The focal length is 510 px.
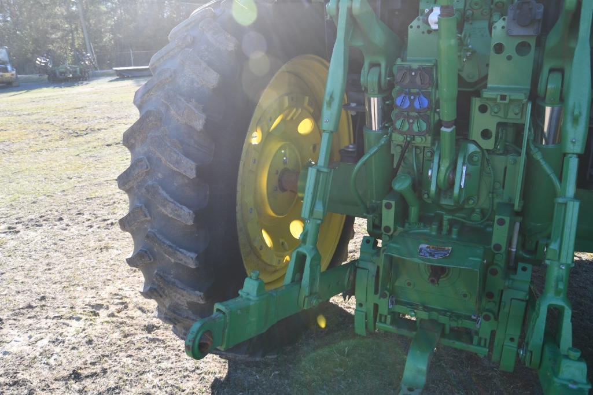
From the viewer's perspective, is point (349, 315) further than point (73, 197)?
No

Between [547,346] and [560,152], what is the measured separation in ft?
2.83

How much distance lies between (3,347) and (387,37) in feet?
8.87

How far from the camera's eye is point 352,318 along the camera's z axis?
3094mm

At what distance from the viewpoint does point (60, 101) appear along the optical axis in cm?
1469

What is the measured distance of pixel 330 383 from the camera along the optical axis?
2.55m

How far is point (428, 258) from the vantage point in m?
2.23

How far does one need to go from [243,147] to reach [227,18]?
577 millimetres

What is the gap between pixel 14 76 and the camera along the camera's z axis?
22.3 metres

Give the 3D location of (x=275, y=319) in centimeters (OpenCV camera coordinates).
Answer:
(-8, 48, 200)

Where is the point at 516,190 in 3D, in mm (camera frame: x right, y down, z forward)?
(979, -31, 2250)

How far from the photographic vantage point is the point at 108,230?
464 centimetres

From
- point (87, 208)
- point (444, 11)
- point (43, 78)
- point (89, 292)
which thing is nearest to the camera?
point (444, 11)

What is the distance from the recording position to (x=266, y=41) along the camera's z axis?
2.38 metres

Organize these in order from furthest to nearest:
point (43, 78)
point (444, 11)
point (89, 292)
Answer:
1. point (43, 78)
2. point (89, 292)
3. point (444, 11)

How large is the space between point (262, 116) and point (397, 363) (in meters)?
1.47

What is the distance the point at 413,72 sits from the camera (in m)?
2.24

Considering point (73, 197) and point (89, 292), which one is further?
point (73, 197)

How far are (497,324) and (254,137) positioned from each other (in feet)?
4.67

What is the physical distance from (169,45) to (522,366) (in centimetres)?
237

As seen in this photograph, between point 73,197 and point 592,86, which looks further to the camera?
point 73,197

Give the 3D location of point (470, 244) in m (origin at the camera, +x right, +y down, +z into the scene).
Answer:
(0.79, 0.22, 2.31)

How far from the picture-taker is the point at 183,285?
2250mm
